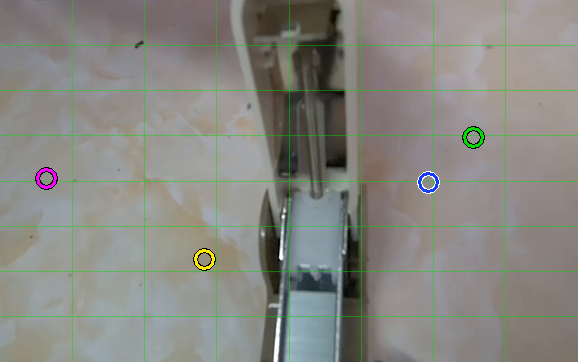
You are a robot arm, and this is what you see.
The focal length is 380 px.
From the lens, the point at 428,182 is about 4.7 inches away.
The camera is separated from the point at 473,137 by 4.8 inches.
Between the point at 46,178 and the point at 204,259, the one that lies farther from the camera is the point at 46,178.
